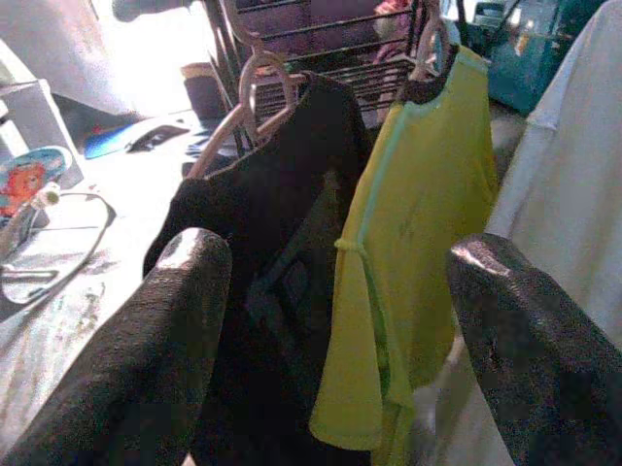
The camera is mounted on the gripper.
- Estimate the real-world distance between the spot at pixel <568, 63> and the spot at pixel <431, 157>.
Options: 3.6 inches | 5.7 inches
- 5.7 inches
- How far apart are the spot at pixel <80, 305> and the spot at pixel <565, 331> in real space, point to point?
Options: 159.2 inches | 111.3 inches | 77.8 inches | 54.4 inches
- 54.4 inches
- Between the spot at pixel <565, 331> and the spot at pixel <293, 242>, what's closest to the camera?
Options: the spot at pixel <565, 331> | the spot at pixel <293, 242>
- the spot at pixel <565, 331>
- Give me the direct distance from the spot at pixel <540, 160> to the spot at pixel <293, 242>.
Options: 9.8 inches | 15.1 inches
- 9.8 inches
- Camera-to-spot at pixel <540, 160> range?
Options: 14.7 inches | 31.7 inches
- 14.7 inches
